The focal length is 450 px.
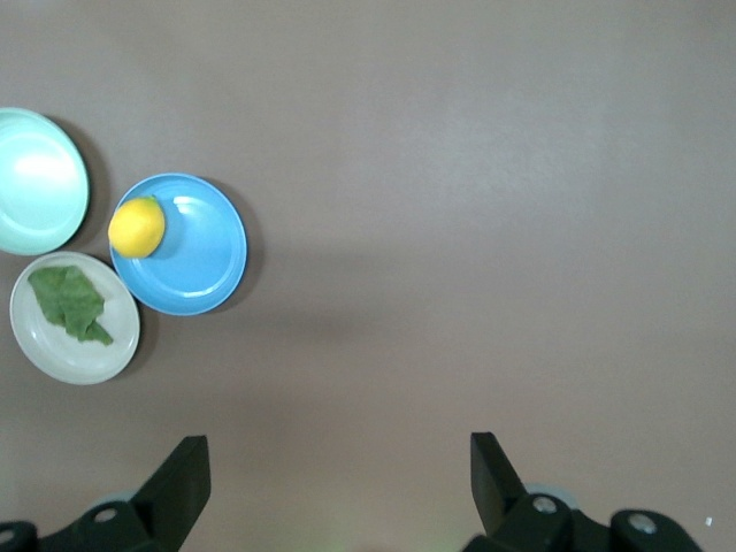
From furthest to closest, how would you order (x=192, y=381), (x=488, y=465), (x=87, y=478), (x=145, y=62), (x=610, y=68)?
(x=87, y=478) > (x=192, y=381) > (x=145, y=62) > (x=610, y=68) > (x=488, y=465)

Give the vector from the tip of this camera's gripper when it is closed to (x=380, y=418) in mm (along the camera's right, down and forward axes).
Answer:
(24, 147, 491)

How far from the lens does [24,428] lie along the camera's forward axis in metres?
0.72

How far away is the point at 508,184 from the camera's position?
1.920ft

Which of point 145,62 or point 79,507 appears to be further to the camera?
point 79,507

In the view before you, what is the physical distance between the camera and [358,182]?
1.980 ft

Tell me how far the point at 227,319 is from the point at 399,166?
1.086 feet

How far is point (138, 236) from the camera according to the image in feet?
1.86

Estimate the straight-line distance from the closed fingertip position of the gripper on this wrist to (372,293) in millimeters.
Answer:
464

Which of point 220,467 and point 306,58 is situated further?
point 220,467

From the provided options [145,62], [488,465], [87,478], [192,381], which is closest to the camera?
[488,465]

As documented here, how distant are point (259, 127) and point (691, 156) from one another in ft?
1.85

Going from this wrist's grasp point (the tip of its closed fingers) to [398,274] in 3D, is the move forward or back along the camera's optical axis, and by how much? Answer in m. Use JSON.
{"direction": "forward", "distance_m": 0.455}

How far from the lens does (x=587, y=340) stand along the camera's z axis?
0.61 meters

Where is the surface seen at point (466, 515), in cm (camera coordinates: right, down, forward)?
(14.3, 35.7, 66.4)

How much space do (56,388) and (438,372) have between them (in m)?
0.60

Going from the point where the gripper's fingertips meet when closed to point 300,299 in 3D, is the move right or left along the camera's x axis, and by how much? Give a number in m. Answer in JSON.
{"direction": "left", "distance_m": 0.090}

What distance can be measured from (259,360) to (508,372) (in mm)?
361

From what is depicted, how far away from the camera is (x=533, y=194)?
58.5 cm

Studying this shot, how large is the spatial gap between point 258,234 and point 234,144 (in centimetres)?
12.7

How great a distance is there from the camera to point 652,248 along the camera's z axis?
1.908 ft

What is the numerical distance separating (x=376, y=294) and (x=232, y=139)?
29.2cm

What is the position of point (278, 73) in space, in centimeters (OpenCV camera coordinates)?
(-12.3, -27.3, 59.0)

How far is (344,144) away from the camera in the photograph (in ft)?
1.96

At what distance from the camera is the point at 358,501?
0.68 m

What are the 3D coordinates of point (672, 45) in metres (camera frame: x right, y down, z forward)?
(0.369, -0.285, 0.540)

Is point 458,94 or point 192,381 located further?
point 192,381
